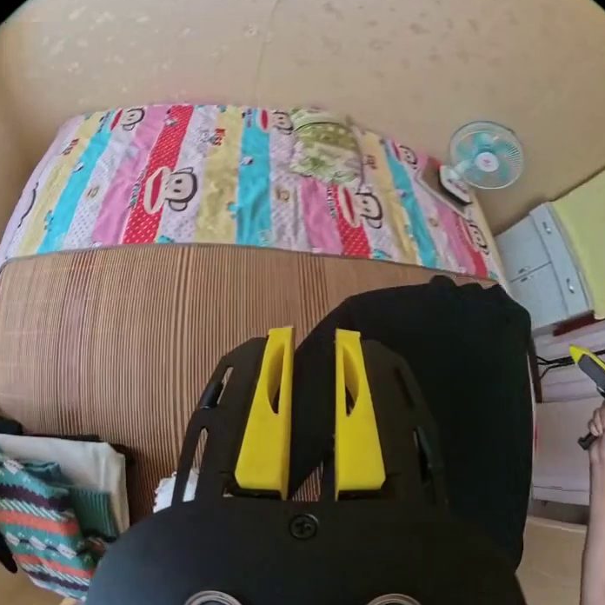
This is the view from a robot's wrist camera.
Of the striped cartoon quilt at (182, 180) and the bamboo mat at (110, 318), the one in front from the camera's view is the bamboo mat.
Measured from the camera, the spot at pixel (405, 197) is ninety-nine centimetres away.
The spot at pixel (482, 251) appears at a camera distance of one hundred one centimetres.
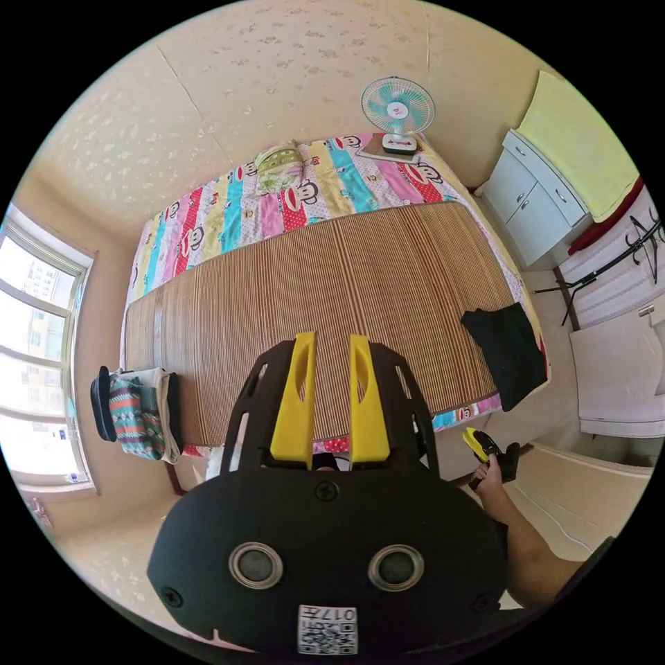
Measured from the camera, the spot at pixel (491, 386) is fifty-five centimetres away.
The spot at pixel (346, 265) appears at a camera distance of seventy centimetres.
